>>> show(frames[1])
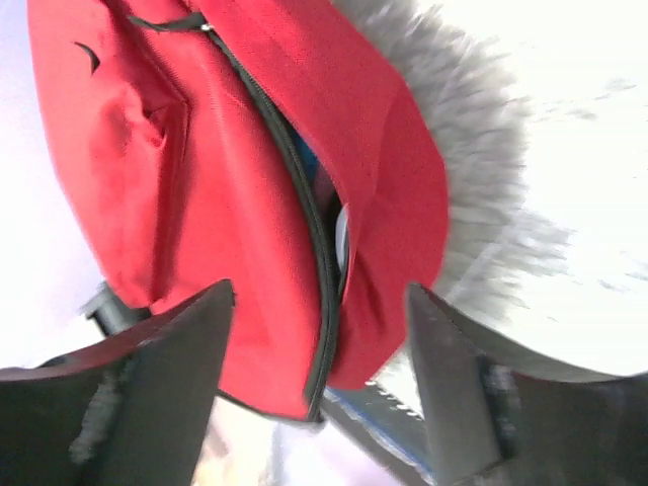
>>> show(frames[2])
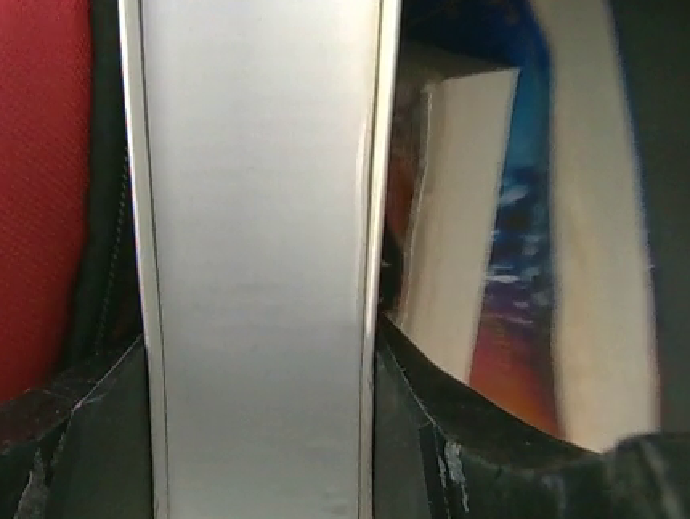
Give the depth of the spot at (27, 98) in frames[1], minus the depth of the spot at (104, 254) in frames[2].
45.8cm

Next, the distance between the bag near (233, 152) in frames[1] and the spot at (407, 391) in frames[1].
26.3cm

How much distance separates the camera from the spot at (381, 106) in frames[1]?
19.0cm

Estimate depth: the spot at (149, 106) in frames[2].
10.3cm

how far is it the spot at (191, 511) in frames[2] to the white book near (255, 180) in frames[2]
6.9cm

